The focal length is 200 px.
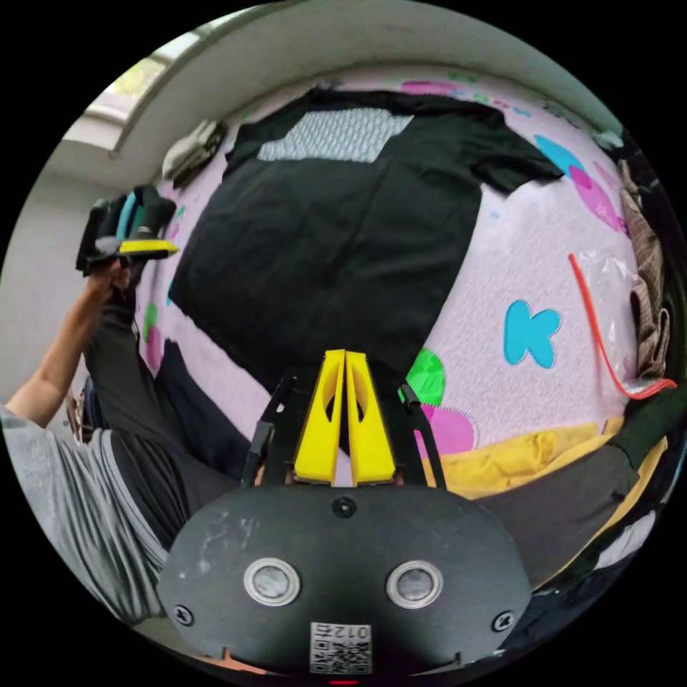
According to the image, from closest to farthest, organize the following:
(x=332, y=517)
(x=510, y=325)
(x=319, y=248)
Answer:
1. (x=332, y=517)
2. (x=510, y=325)
3. (x=319, y=248)

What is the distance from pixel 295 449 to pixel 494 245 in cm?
29.5

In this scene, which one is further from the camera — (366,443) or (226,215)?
(226,215)

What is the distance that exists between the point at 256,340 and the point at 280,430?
0.815 ft

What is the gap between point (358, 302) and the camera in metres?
0.24

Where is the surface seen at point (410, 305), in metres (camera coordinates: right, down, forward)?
(0.078, -0.050, 0.219)

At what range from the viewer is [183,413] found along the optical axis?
36.8 cm

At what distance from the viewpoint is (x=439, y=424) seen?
215mm

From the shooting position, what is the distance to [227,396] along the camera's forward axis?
334 millimetres

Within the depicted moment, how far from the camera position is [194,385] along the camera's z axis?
0.37m

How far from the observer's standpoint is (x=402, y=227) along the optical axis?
0.22 metres

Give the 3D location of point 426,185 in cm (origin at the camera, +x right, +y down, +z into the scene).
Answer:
(11.4, -22.3, 20.5)

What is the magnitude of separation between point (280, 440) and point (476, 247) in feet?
0.92

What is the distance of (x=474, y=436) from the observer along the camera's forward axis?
202 millimetres

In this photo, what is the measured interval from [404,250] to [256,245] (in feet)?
0.76

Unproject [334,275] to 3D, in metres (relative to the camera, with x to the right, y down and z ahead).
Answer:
(-0.010, -0.096, 0.250)

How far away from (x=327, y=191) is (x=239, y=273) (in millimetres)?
190

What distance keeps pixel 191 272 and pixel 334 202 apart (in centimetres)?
33.7

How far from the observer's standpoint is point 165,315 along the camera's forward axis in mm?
433

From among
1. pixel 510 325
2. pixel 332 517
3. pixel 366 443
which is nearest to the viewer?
pixel 332 517

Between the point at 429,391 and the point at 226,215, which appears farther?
the point at 226,215

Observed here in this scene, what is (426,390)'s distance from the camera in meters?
0.22

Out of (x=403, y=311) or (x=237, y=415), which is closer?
(x=403, y=311)
